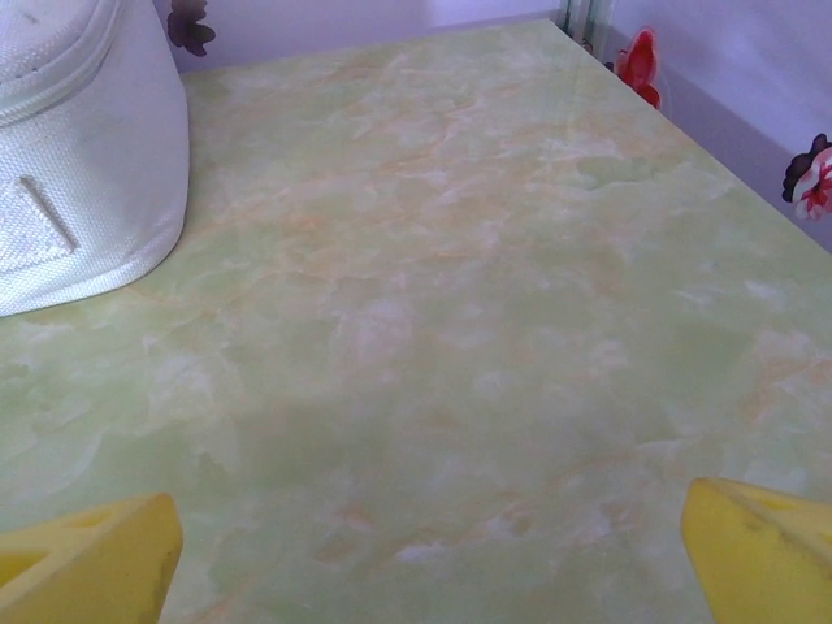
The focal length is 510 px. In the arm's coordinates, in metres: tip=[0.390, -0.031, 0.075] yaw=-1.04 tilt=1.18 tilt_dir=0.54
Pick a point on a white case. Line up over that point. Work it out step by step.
White case: at (78, 156)
Going straight down, the gripper lands at: (436, 601)
Error right in the picture ≈ -0.125 m
Error up in the picture ≈ 0.128 m
Picture right, in the arm's axes = (cos(yaw), sin(yaw)) = (cos(-1.04), sin(-1.04)) = (0.506, -0.862)
Picture up, in the arm's axes = (-sin(yaw), cos(yaw)) = (0.862, 0.506)
Move = error right × picture right + error up × picture up = -0.125 × (0.506, -0.862) + 0.128 × (0.862, 0.506) = (0.047, 0.173) m
New position = tip + move = (0.390, -0.031) + (0.047, 0.173) = (0.437, 0.142) m
Length of the move = √(0.047² + 0.173²) = 0.179 m
Lined up to begin with (within 0.02 m)? 0.179 ≥ 0.02, so no
